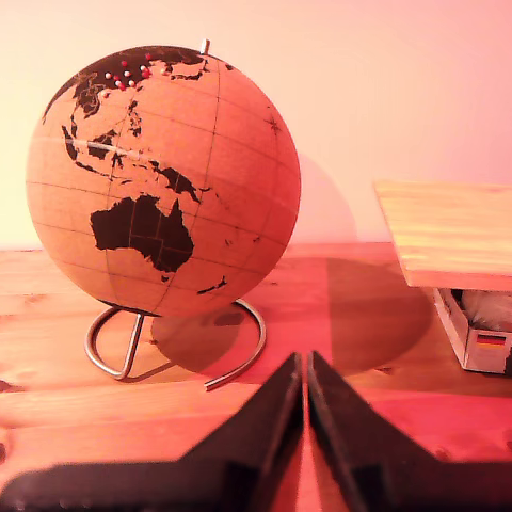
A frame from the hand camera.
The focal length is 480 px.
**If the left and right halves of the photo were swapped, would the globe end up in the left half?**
no

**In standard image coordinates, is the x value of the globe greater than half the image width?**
no

